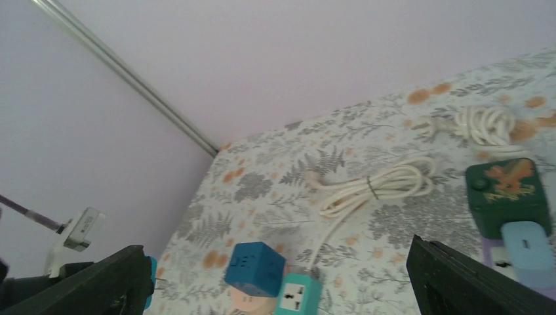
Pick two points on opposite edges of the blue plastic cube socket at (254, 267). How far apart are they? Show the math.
Real size: about 8.0 cm
Edge pixels: (230, 260), (282, 277)
Size in pixels = sqrt((282 - 230)^2 + (277 - 260)^2) = 55 px
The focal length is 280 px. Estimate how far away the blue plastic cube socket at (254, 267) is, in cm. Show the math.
Depth = focal length * real size / size in pixels = 280 * 8.0 / 55 = 40.7 cm
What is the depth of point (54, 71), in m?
0.653
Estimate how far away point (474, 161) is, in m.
0.384
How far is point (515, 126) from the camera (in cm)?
38.0
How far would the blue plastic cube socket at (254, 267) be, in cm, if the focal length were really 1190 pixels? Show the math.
Depth = focal length * real size / size in pixels = 1190 * 8.0 / 55 = 173.1 cm
